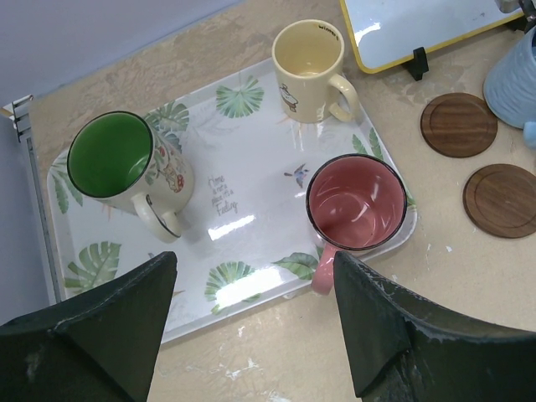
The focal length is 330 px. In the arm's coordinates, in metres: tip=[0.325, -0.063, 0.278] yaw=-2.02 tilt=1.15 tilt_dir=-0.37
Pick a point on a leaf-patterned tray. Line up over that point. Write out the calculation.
Leaf-patterned tray: at (246, 250)
Spot straight below the gripper: (300, 289)
Offset right in the picture ≈ -0.065 m
Offset up in the picture ≈ 0.048 m
Picture right, in the arm's axes = (cos(yaw), sin(yaw)) = (cos(-2.02), sin(-2.02)) = (-0.434, -0.901)
Picture up, in the arm's axes = (-sin(yaw), cos(yaw)) = (0.901, -0.434)
Move = offset right * picture right + offset up * picture up = -0.065 * (-0.434, -0.901) + 0.048 * (0.901, -0.434) = (0.071, 0.038) m
Goal = tip + move = (0.325, -0.063) + (0.071, 0.038) = (0.396, -0.025) m
Length of the move = sqrt(0.071^2 + 0.038^2) = 0.081 m
Lined up before moving (within 0.02 m)? 0.081 >= 0.02, so no
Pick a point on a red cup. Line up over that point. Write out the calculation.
Red cup: at (356, 204)
Spot straight below the gripper: (300, 289)
Offset right in the picture ≈ 0.072 m
Offset up in the picture ≈ 0.098 m
Picture right, in the arm's axes = (cos(yaw), sin(yaw)) = (cos(-2.02), sin(-2.02)) = (-0.434, -0.901)
Picture up, in the arm's axes = (-sin(yaw), cos(yaw)) = (0.901, -0.434)
Move = offset right * picture right + offset up * picture up = 0.072 * (-0.434, -0.901) + 0.098 * (0.901, -0.434) = (0.057, -0.107) m
Goal = tip + move = (0.325, -0.063) + (0.057, -0.107) = (0.382, -0.170) m
Length of the move = sqrt(0.057^2 + (-0.107)^2) = 0.121 m
Lined up before moving (within 0.02 m)? 0.121 >= 0.02, so no
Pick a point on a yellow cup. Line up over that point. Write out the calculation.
Yellow cup: at (307, 49)
Spot straight below the gripper: (300, 289)
Offset right in the picture ≈ 0.025 m
Offset up in the picture ≈ 0.282 m
Picture right, in the arm's axes = (cos(yaw), sin(yaw)) = (cos(-2.02), sin(-2.02)) = (-0.434, -0.901)
Picture up, in the arm's axes = (-sin(yaw), cos(yaw)) = (0.901, -0.434)
Move = offset right * picture right + offset up * picture up = 0.025 * (-0.434, -0.901) + 0.282 * (0.901, -0.434) = (0.243, -0.145) m
Goal = tip + move = (0.325, -0.063) + (0.243, -0.145) = (0.568, -0.208) m
Length of the move = sqrt(0.243^2 + (-0.145)^2) = 0.283 m
Lined up before moving (within 0.02 m)? 0.283 >= 0.02, so no
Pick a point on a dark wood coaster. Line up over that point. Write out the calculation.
Dark wood coaster: at (458, 125)
Spot straight below the gripper: (300, 289)
Offset right in the picture ≈ 0.206 m
Offset up in the picture ≈ 0.196 m
Picture right, in the arm's axes = (cos(yaw), sin(yaw)) = (cos(-2.02), sin(-2.02)) = (-0.434, -0.901)
Picture up, in the arm's axes = (-sin(yaw), cos(yaw)) = (0.901, -0.434)
Move = offset right * picture right + offset up * picture up = 0.206 * (-0.434, -0.901) + 0.196 * (0.901, -0.434) = (0.087, -0.271) m
Goal = tip + move = (0.325, -0.063) + (0.087, -0.271) = (0.412, -0.334) m
Length of the move = sqrt(0.087^2 + (-0.271)^2) = 0.285 m
Lined up before moving (within 0.02 m)? 0.285 >= 0.02, so no
